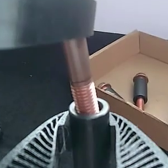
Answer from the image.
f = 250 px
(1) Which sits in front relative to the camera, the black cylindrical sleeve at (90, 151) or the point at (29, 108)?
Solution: The black cylindrical sleeve at (90, 151)
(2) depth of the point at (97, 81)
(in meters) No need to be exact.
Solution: 0.39 m
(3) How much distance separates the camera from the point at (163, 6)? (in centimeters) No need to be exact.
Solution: 43 cm
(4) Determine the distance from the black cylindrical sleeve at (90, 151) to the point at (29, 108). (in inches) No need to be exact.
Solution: 10 in
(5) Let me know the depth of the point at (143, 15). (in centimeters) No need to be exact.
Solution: 45 cm
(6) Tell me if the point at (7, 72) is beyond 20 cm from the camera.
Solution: Yes
